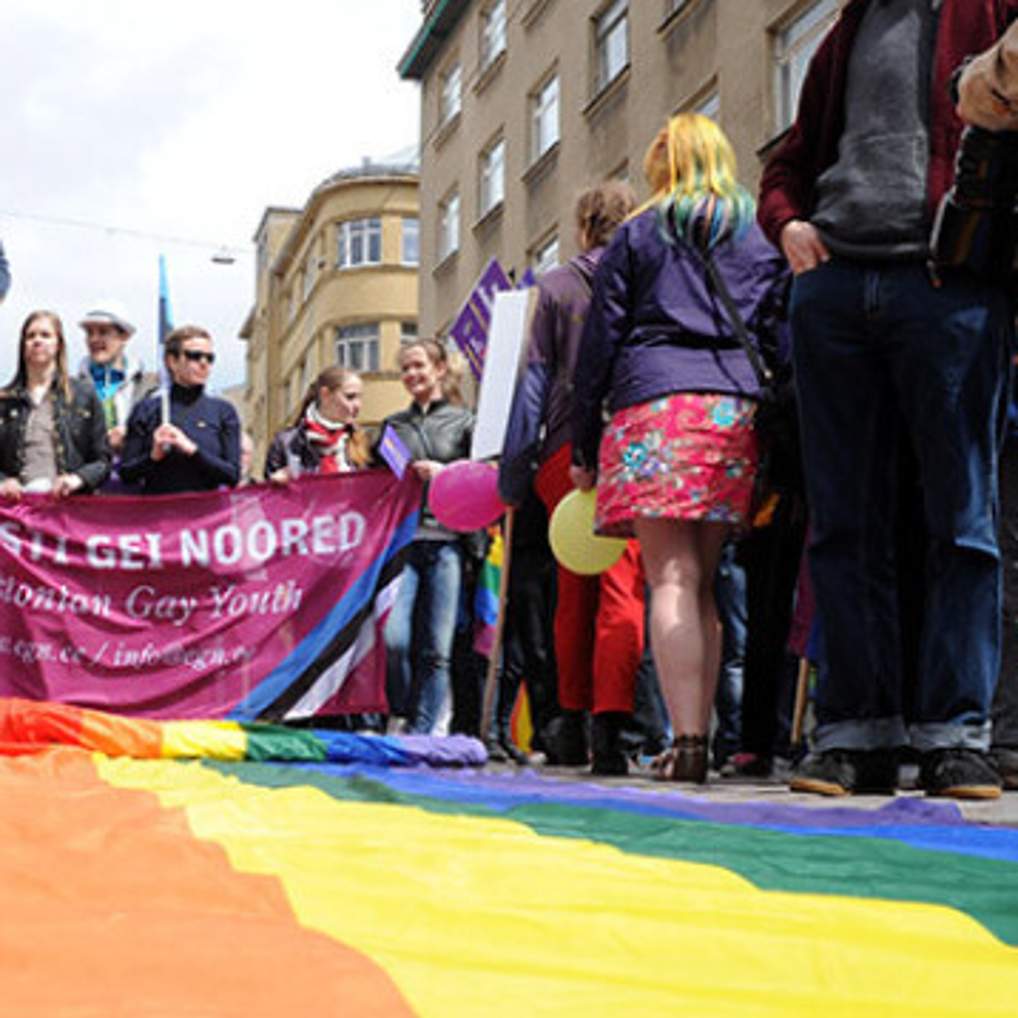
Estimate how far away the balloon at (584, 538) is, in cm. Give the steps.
Opposite edges: (561, 499), (607, 571)
Physical size ≈ 27.0 cm
Apparent size = sqrt((607 - 561)^2 + (571 - 499)^2) = 85 px
Focal length ≈ 1640 px
Depth = focal length * physical size / apparent size = 1640 * 27.0 / 85 = 520.9 cm
